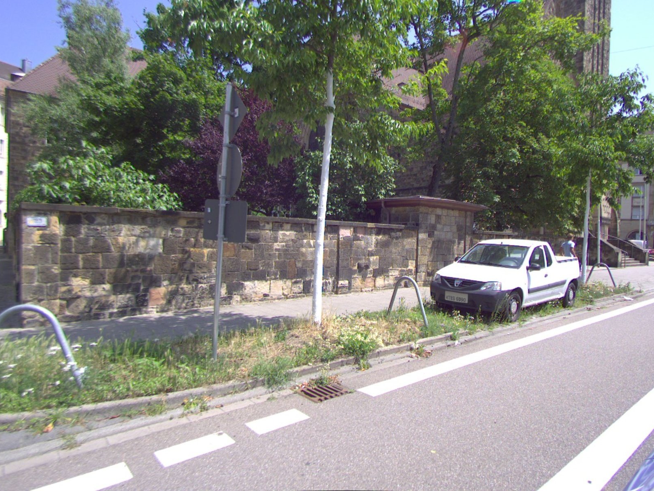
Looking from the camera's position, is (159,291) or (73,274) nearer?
(73,274)

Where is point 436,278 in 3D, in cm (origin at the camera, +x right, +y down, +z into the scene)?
(230, 66, 839)

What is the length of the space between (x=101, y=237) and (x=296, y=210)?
6.79m

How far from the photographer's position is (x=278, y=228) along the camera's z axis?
29.9 ft

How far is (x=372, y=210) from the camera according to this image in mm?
13606

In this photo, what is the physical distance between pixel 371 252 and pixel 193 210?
21.0 ft

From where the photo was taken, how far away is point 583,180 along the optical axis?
38.0 ft

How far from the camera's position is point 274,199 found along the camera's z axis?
13269mm

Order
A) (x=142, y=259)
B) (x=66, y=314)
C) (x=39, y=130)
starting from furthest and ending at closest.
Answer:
(x=39, y=130), (x=142, y=259), (x=66, y=314)

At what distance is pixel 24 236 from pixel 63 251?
0.53 m

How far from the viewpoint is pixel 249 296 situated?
8.73 metres

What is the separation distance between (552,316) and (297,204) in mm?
7796

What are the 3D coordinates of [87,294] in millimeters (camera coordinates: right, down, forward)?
(-3943, 772, 6907)

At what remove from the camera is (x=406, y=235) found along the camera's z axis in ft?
38.6

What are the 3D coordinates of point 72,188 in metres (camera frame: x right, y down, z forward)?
(-6.67, -1.44, 10.96)

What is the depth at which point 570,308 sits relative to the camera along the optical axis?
894 centimetres

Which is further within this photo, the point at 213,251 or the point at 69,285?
the point at 213,251

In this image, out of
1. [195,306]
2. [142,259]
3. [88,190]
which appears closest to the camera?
[142,259]

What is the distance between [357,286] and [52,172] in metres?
8.05

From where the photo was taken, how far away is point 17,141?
2506 centimetres

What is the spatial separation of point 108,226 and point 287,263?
3.63 m

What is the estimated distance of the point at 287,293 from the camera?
9.28m
